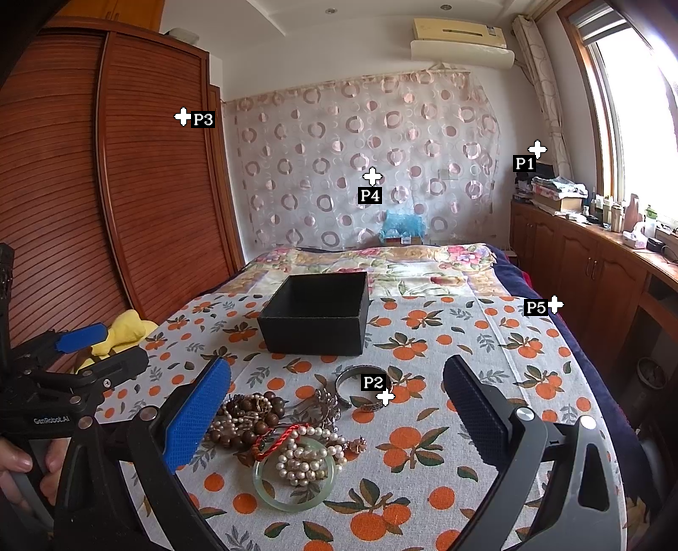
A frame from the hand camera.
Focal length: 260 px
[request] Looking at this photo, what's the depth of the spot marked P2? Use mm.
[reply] 236 mm from the camera.
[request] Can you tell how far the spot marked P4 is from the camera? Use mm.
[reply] About 1981 mm from the camera.
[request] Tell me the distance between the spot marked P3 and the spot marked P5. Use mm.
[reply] Best guess: 2375 mm.
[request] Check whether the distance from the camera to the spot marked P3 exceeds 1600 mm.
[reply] no
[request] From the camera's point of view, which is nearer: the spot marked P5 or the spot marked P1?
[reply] The spot marked P5 is the nearer one.
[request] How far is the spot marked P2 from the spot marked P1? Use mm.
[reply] Somewhere around 2444 mm.
